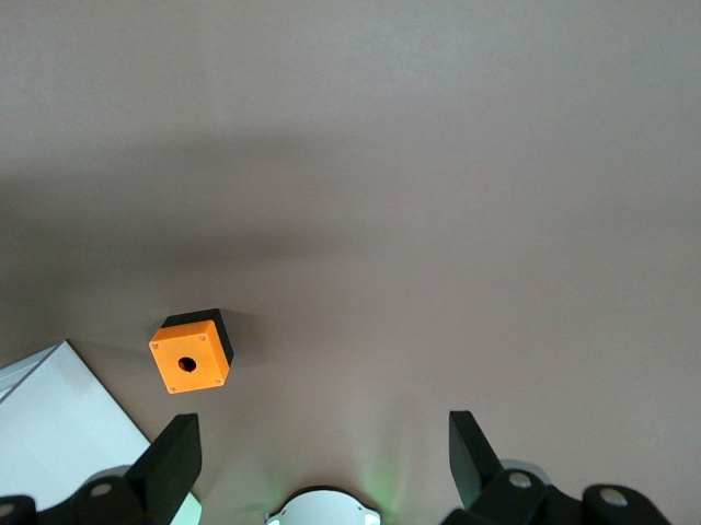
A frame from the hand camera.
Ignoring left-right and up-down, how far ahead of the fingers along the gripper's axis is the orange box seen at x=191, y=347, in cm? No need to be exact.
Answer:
33
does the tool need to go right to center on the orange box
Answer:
No.
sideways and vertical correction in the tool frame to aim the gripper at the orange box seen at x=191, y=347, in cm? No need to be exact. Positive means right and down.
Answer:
-18, 8
